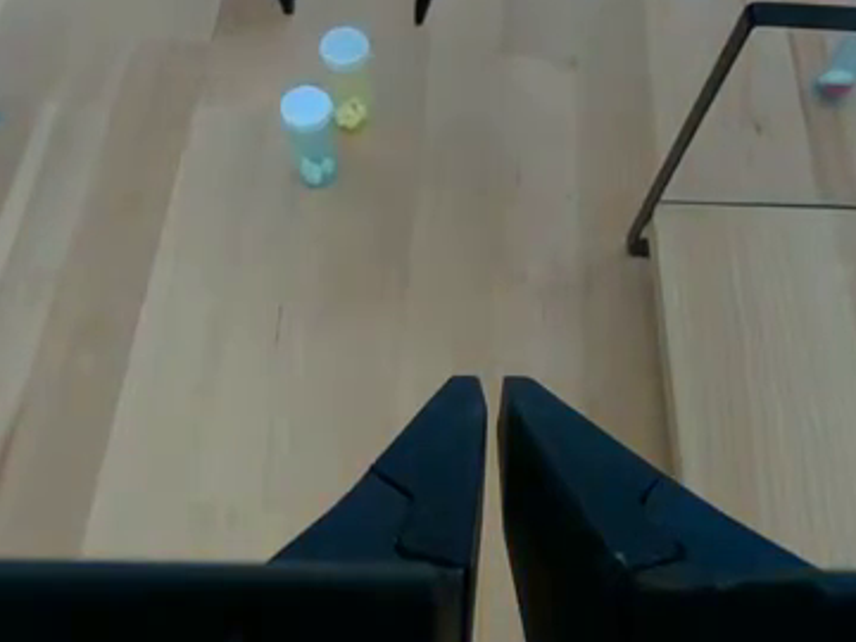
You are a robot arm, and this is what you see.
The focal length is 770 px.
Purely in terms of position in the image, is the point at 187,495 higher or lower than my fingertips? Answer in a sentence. The point at 187,495 is lower in the image.
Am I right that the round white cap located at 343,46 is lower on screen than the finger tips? No.
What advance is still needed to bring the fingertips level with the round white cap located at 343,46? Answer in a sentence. The remaining forward travel before the fingers are even with the round white cap located at 343,46 is 33.8 centimetres.
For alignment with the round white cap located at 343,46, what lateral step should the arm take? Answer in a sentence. To line the gripper up with the round white cap located at 343,46, it needs to move 5.3 centimetres to the left.
